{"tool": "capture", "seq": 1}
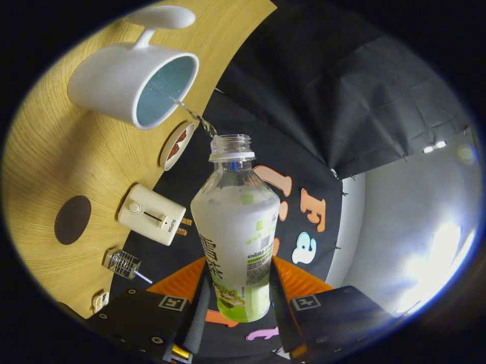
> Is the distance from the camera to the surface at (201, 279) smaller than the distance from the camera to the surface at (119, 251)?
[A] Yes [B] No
[A]
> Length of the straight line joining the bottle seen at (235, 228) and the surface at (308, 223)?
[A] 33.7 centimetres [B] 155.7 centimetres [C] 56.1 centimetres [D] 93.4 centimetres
[D]
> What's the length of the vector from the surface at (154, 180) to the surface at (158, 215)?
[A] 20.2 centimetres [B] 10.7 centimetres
[A]
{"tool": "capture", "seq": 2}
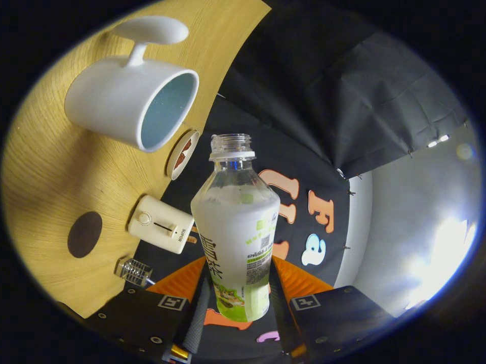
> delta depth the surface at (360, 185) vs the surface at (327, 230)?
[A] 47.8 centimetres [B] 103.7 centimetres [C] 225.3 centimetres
[B]
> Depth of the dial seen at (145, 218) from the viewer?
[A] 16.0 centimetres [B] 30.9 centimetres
[B]
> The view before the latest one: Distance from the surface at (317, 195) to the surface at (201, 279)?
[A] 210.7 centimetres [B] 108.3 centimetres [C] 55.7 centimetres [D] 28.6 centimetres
[B]
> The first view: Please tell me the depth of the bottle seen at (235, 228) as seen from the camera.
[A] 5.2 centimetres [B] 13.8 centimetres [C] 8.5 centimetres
[C]
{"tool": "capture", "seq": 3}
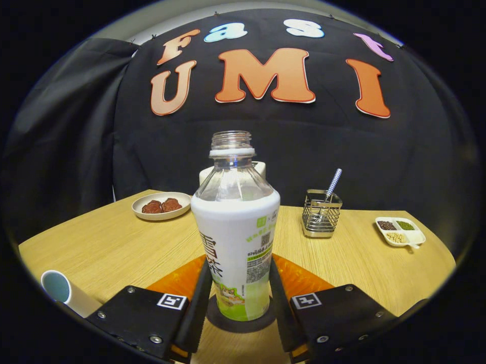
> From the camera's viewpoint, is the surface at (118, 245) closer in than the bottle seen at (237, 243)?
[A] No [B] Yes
[A]
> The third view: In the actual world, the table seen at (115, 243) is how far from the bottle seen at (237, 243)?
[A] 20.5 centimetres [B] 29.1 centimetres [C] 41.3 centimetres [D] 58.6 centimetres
[B]
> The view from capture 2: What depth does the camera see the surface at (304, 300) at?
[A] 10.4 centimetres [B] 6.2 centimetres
[B]
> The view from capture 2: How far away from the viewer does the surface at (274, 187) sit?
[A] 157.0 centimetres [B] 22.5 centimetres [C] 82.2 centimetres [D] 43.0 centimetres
[C]
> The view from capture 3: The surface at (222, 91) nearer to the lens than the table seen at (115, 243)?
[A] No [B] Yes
[A]
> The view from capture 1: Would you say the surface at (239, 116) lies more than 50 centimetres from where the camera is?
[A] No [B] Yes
[B]
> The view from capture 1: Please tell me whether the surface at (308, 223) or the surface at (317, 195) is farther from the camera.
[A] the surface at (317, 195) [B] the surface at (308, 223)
[A]
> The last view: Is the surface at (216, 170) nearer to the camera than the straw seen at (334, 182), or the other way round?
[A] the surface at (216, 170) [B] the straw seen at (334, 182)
[A]
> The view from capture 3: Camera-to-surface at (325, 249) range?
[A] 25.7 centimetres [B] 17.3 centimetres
[A]
